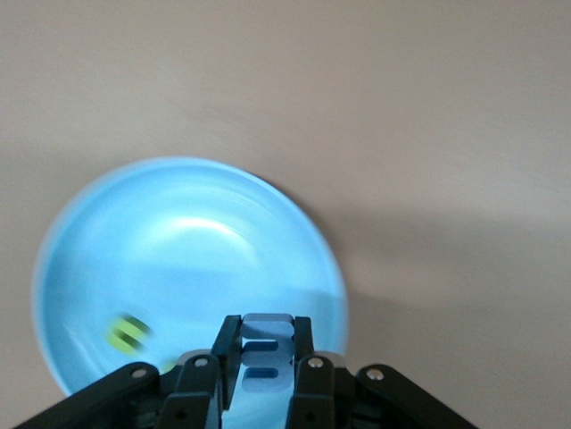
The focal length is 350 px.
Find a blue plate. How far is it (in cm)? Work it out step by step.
Position in the image: (173, 245)
Opposite edges: (35, 288), (325, 244)
Apparent size = √((325 - 35)² + (288 - 244)²) = 293 px
Real size ≈ 18.7 cm
Depth = focal length × real size / apparent size = 350 × 18.7 / 293 = 22.3 cm
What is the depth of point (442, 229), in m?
0.235
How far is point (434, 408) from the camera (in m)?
0.094
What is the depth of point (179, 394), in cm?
9.4
